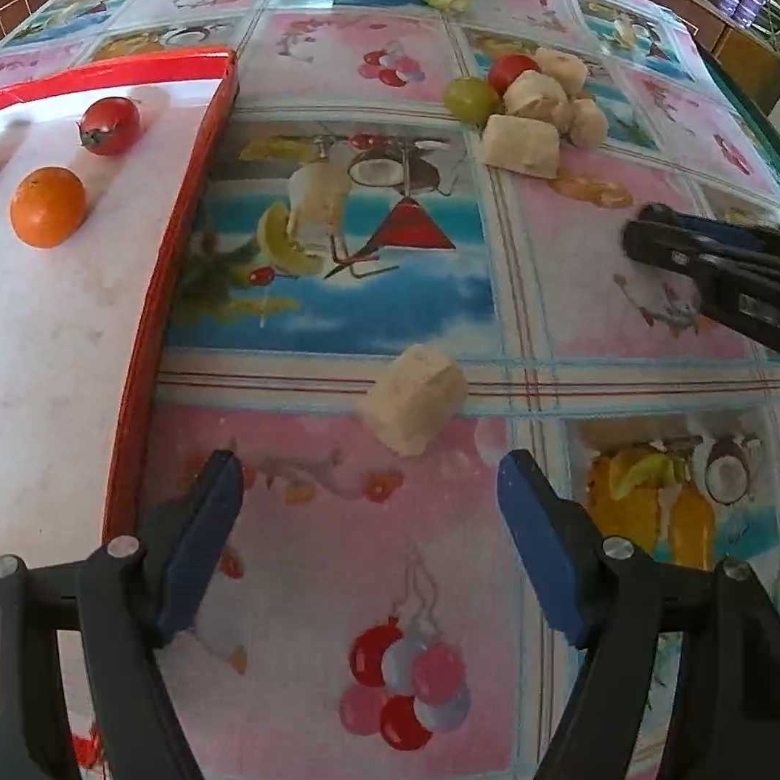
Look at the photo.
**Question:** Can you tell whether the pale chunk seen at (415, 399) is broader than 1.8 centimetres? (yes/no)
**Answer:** Yes

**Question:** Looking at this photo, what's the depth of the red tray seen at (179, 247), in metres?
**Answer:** 0.143 metres

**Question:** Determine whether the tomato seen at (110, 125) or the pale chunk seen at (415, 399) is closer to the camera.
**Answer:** The pale chunk

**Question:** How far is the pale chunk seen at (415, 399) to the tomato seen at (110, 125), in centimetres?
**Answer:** 17.9 centimetres

